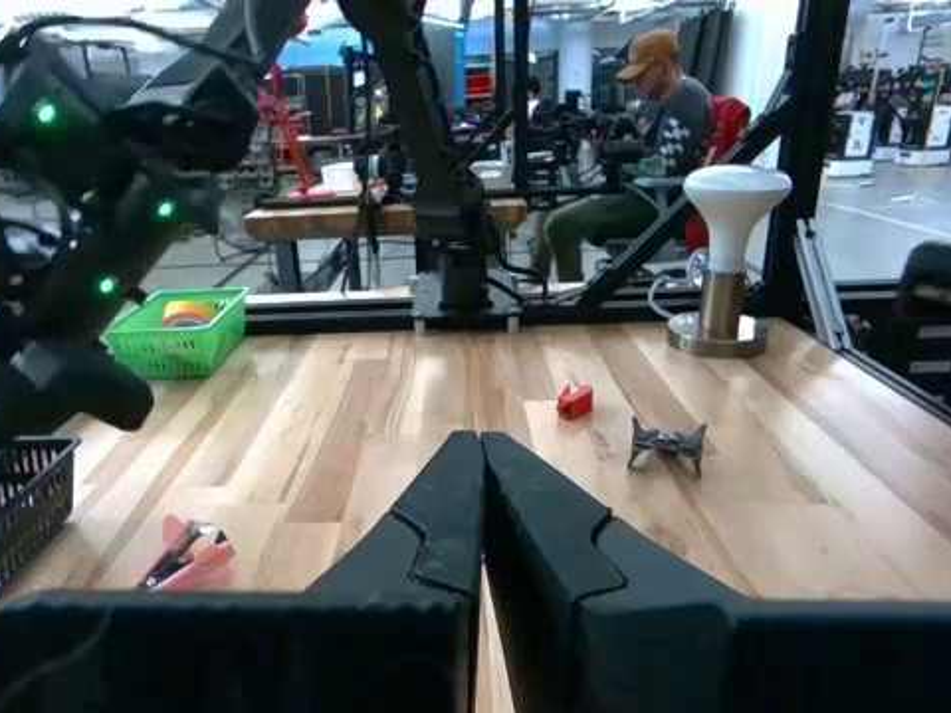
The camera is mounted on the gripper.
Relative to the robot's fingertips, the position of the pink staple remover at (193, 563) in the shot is lower.
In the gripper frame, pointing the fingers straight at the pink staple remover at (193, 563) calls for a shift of 14.5 centimetres to the left and 18.3 centimetres down.
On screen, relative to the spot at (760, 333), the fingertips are lower.
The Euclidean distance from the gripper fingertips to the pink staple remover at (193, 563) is 31.7 centimetres.
